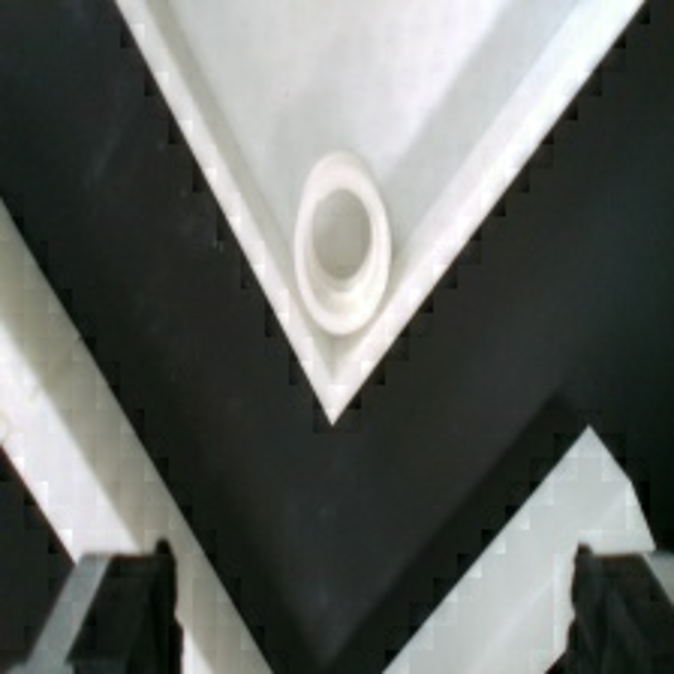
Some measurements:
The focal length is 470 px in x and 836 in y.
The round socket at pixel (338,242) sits 7.2 in from the camera.
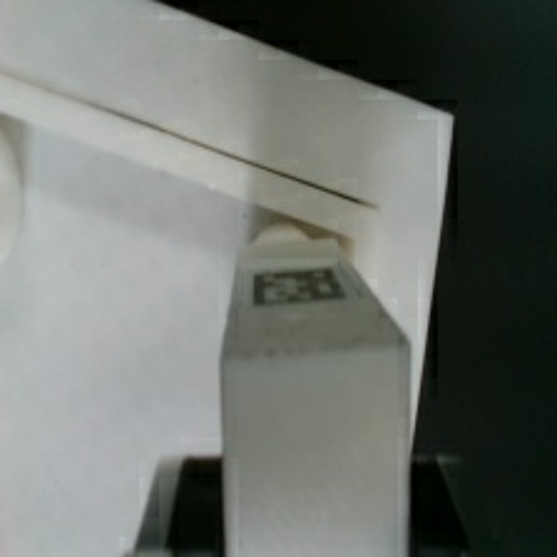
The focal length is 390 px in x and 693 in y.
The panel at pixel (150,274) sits 5.9 in from the camera.
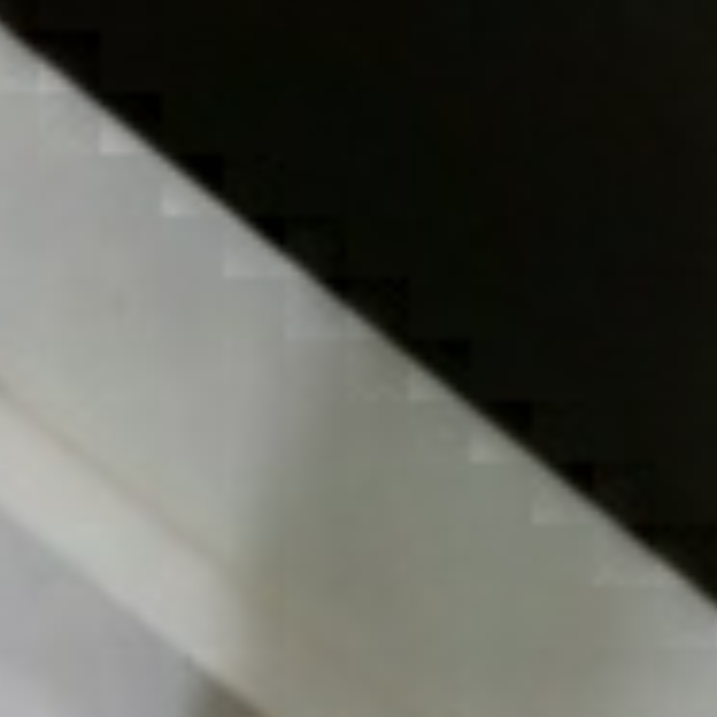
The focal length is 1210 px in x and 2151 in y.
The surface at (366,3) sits 6.2 in from the camera.
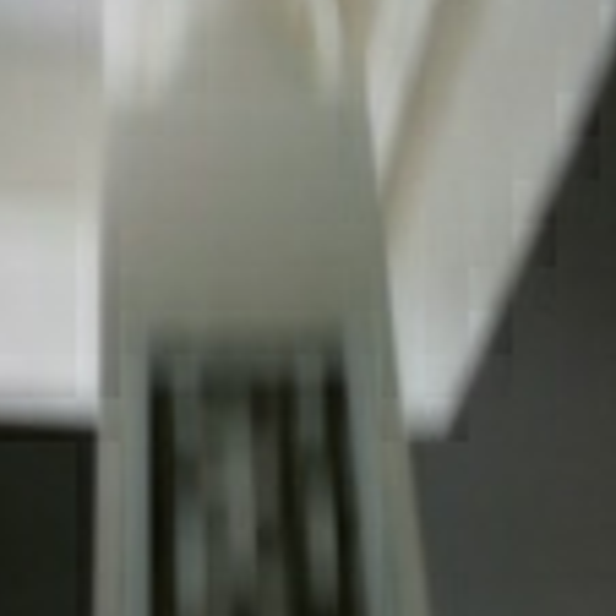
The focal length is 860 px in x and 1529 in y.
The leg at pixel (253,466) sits 3.4 in from the camera.
